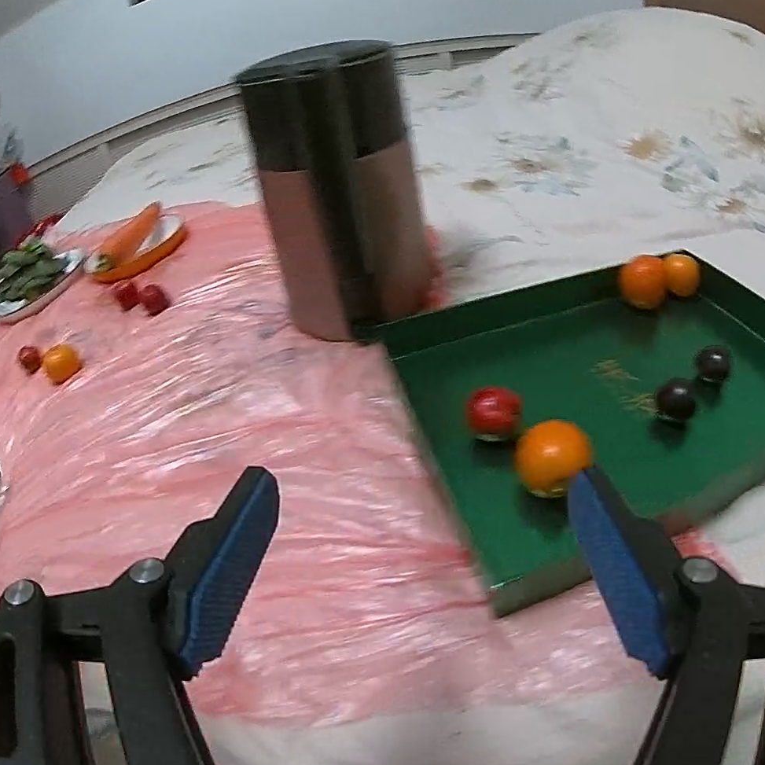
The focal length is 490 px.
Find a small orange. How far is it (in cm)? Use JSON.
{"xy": [553, 449], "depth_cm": 23.2}
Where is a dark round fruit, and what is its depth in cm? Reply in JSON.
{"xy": [674, 396], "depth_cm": 26.5}
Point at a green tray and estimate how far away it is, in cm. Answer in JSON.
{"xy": [587, 360], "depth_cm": 33.8}
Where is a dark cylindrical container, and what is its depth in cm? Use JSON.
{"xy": [325, 119], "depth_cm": 26.7}
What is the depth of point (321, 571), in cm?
22.2
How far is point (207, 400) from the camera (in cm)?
35.0
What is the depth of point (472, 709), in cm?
15.7
